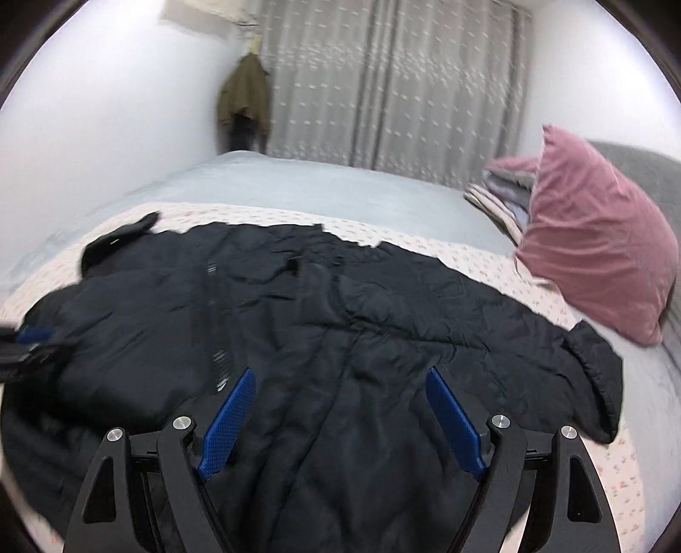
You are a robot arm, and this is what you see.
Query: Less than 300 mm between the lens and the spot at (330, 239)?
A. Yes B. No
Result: B. No
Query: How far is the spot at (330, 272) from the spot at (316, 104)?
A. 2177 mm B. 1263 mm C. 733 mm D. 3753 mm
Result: A. 2177 mm
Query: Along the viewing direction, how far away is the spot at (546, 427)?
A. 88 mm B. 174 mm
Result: B. 174 mm
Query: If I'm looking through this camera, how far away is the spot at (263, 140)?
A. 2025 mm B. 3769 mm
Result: A. 2025 mm
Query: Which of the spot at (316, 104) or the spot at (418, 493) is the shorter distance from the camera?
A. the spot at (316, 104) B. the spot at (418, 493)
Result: B. the spot at (418, 493)
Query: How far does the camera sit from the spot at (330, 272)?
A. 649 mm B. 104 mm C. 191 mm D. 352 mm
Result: D. 352 mm
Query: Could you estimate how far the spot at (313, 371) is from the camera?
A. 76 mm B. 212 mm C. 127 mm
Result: B. 212 mm
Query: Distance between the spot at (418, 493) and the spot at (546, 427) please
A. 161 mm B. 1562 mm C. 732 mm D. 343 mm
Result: A. 161 mm
